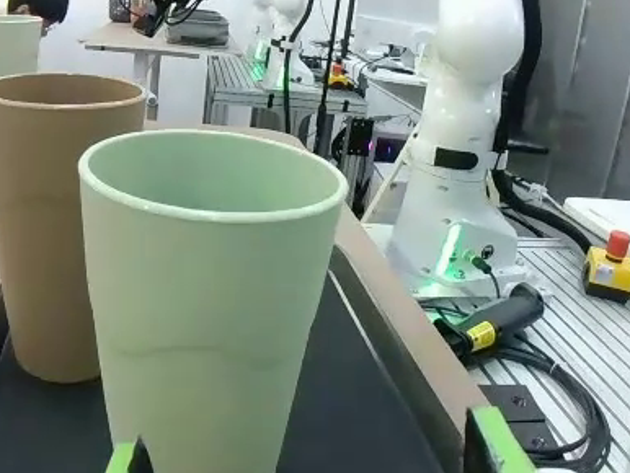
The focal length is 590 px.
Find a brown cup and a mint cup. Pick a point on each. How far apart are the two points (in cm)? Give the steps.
Brown cup: at (39, 119), depth ~ 23.4 cm
Mint cup: at (209, 225), depth ~ 15.1 cm
Offset in the image plane ~ 10.2 cm
Depth offset = 23.4 - 15.1 = 8.3 cm
Total distance = sqrt(offset in the image plane**2 + depth offset**2) = sqrt(10.2**2 + 8.3**2) = 13.2 cm
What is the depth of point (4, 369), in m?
0.298
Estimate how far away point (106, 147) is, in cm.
19.3
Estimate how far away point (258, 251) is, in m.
0.159
